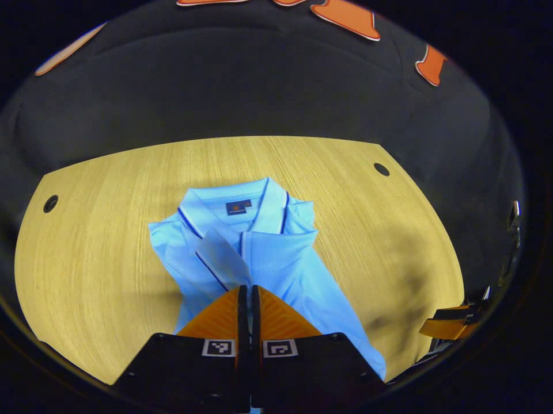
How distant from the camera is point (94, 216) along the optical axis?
0.197 metres

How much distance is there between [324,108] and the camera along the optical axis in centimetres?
38.0

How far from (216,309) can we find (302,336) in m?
0.058

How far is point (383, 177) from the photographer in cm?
41.7

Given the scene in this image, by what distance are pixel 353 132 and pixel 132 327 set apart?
66.8cm

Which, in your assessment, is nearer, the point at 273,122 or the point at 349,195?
the point at 349,195

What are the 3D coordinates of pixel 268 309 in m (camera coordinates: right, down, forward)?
(-0.003, 0.077, 0.105)

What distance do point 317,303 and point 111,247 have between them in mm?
293

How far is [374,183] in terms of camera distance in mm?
392

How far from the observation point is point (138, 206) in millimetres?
235

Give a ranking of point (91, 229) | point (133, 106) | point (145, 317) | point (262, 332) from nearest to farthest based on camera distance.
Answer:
1. point (262, 332)
2. point (145, 317)
3. point (91, 229)
4. point (133, 106)

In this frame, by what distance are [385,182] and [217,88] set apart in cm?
44.7

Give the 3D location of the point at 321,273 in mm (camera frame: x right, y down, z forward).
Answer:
(59, 95, 215)

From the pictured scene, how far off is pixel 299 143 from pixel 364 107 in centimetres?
21.8

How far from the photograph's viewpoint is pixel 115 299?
0.441 ft

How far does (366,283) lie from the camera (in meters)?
0.222

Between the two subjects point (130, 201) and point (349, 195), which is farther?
point (349, 195)

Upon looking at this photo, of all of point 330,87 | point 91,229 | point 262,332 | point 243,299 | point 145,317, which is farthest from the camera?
point 330,87

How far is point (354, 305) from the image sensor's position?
0.198 meters

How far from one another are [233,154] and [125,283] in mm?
324

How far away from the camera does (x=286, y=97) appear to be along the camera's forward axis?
0.334 meters

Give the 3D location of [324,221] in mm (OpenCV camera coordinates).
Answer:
(76, 25, 283)

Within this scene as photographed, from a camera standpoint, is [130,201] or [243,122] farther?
[243,122]
